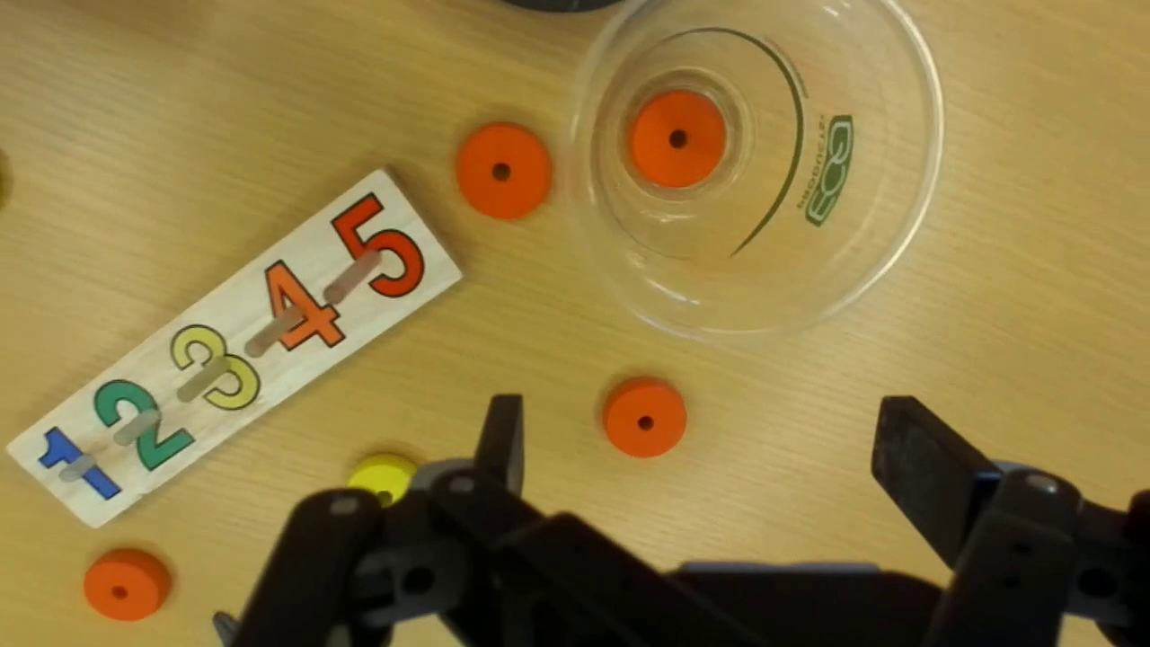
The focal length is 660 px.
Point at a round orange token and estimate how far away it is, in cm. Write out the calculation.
Position in the image: (644, 410)
Endpoints: (603, 418), (685, 418)
Size in pixels = 685 - 603 = 82 px
Actual size ≈ 3.7 cm
Distance from the camera = focal length · actual size / size in pixels = 660 · 3.7 / 82 = 29.8 cm
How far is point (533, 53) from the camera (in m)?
0.26
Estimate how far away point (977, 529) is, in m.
0.10
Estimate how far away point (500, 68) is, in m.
0.26
